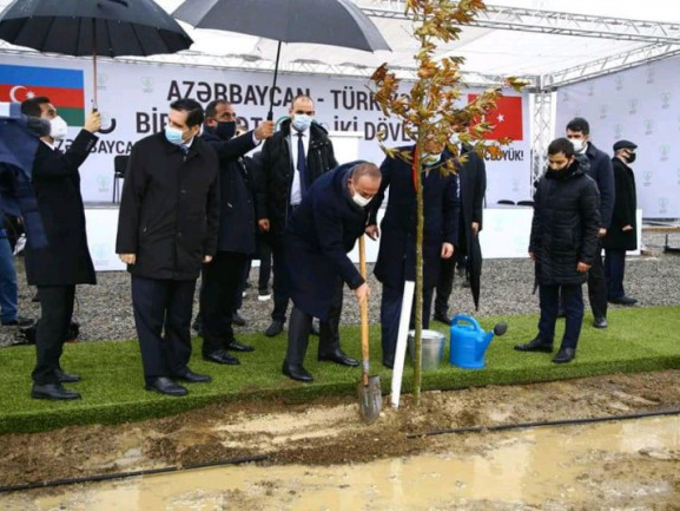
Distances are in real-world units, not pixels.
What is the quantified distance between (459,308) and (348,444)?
3.81 m

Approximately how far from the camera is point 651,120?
42.5 feet

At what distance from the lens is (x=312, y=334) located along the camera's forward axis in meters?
5.77

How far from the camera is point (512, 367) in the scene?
16.0ft

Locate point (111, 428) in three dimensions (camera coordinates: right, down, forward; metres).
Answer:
(-1.30, 0.98, 3.87)

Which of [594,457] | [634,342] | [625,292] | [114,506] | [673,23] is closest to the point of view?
[114,506]

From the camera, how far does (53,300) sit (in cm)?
391

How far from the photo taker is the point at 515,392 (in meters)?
4.71

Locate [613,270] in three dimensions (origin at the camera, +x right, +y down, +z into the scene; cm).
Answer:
(307, 17, 760)

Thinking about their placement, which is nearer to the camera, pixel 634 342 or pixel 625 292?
pixel 634 342

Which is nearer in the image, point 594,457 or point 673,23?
point 594,457

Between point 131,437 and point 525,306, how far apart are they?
4.83 metres

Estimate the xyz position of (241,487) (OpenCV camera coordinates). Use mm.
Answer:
(-470, 1102, 3231)

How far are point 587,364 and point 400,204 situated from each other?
1852 millimetres

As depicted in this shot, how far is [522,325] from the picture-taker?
6.30 metres

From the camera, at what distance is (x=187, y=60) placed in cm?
1216

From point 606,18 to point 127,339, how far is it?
28.9 feet

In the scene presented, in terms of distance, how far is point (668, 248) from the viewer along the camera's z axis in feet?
40.8

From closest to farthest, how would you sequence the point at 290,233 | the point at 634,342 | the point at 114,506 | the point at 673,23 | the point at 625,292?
the point at 114,506 → the point at 290,233 → the point at 634,342 → the point at 625,292 → the point at 673,23

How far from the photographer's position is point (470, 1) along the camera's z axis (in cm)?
364

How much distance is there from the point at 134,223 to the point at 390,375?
193 cm

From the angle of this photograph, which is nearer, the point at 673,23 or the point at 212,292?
the point at 212,292

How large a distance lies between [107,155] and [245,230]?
7.96 meters
